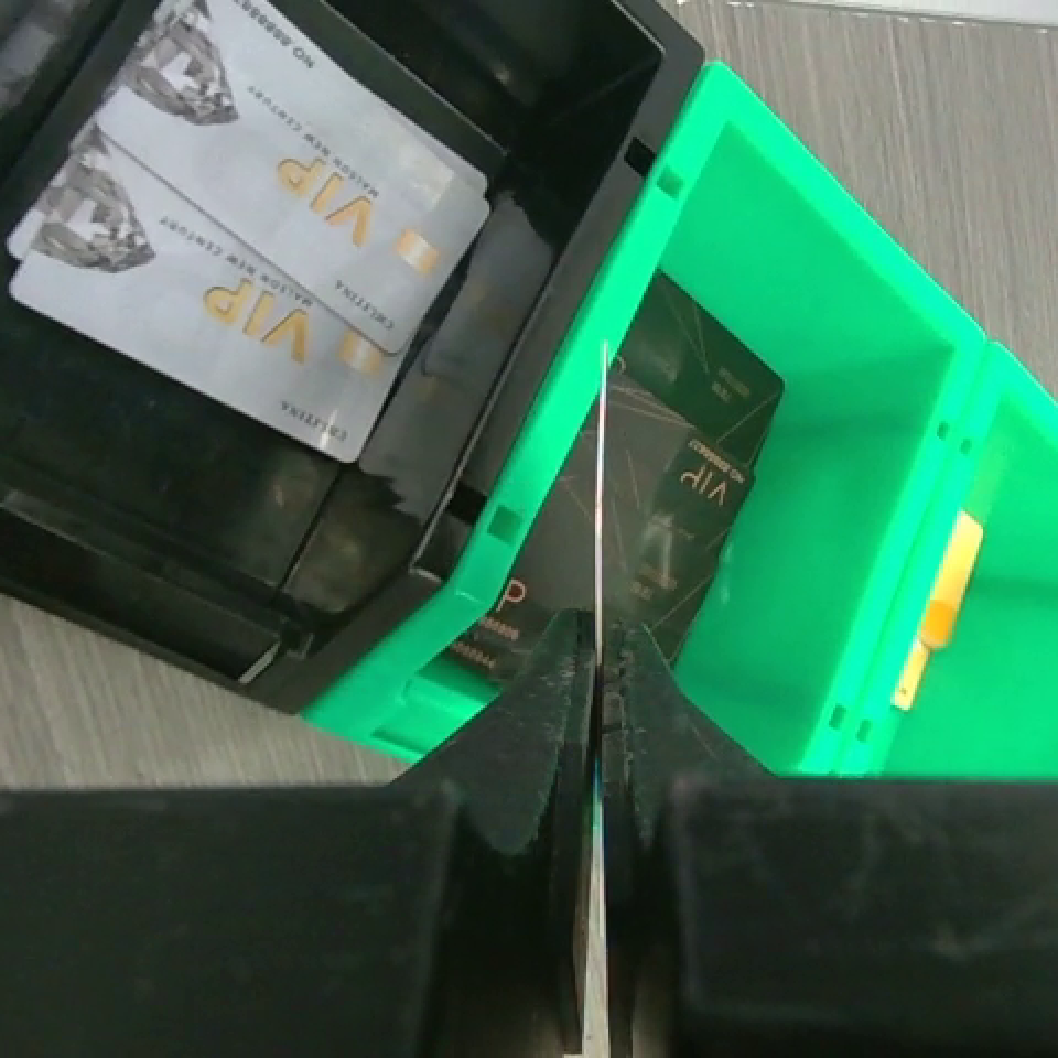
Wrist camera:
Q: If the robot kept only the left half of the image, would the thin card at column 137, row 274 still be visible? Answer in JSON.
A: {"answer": "yes"}
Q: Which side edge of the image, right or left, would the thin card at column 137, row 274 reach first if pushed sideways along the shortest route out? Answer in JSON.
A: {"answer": "left"}
